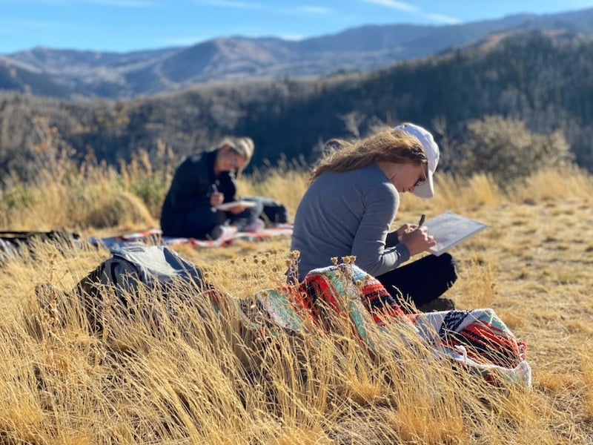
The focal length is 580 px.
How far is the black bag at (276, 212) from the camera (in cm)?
582.8
